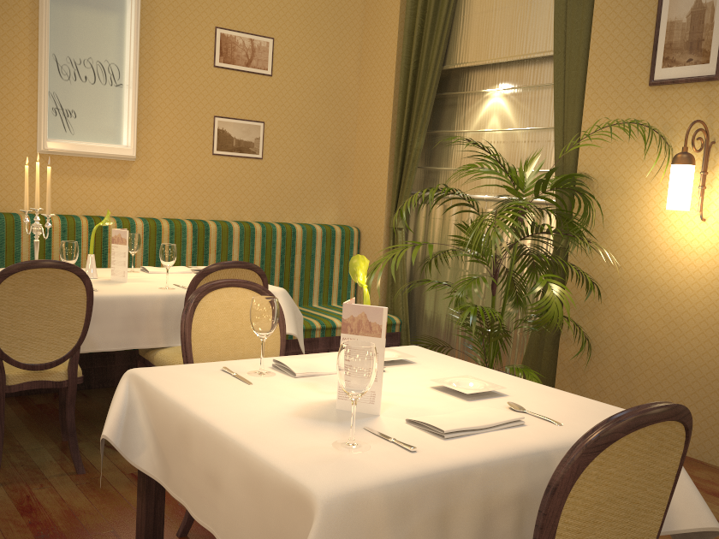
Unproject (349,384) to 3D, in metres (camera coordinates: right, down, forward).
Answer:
(-0.02, 0.24, 1.60)

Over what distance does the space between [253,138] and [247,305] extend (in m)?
3.38

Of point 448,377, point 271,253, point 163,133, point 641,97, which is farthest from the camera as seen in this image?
point 271,253

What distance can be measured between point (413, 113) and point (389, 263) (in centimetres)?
122

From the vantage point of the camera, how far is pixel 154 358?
3.68m

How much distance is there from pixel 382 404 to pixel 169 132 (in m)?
4.10

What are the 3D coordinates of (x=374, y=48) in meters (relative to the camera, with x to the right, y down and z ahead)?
(0.12, -1.84, 6.37)

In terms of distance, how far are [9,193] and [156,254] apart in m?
1.04

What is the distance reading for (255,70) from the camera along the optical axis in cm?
593

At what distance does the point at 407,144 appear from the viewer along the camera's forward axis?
611 centimetres

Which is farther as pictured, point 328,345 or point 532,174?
point 328,345

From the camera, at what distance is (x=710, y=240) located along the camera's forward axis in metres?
4.05

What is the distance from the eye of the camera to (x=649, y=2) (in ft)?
14.2

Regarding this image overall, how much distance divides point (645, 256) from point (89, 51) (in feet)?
12.7

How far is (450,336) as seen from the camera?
232 inches

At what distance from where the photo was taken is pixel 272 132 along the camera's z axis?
609 cm

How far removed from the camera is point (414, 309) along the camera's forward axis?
624cm

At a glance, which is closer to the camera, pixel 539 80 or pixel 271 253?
pixel 539 80

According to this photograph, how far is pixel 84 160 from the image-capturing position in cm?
524

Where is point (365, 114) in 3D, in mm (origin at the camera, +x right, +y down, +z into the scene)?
(46, -1316, 6476)

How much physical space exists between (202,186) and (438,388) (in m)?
3.98

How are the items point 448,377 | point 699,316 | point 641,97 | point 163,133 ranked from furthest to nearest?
1. point 163,133
2. point 641,97
3. point 699,316
4. point 448,377
